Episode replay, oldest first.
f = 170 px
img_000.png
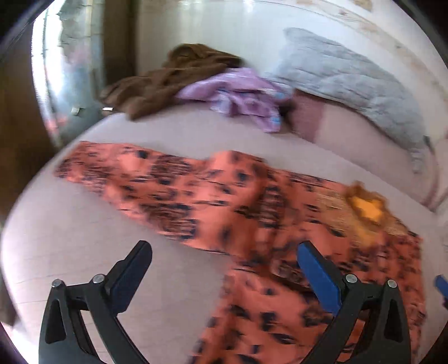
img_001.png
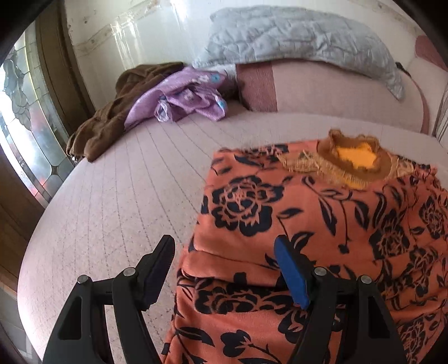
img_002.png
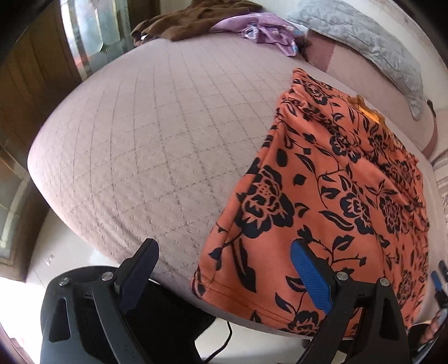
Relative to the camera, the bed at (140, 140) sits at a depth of 18.4 cm.
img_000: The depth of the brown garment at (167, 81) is 42.1 cm.
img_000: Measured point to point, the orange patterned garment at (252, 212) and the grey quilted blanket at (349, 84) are 43.4 cm apart.
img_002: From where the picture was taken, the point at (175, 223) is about 15.1 cm away.
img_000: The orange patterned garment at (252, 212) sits 21.1 cm from the camera.
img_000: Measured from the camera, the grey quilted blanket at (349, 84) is 28.8 cm away.
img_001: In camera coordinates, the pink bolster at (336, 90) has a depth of 33.0 cm.
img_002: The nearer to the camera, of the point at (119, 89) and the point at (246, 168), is the point at (246, 168).
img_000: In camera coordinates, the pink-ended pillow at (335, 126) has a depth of 40.6 cm.
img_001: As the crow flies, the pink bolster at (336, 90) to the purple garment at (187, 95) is 39.4 cm.
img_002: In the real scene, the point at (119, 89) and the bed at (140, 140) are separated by 17.1 cm, point to point.
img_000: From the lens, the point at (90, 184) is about 21.3 cm away.
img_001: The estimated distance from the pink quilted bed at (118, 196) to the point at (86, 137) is 33.9 cm.
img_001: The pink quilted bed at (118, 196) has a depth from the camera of 25.3 cm.
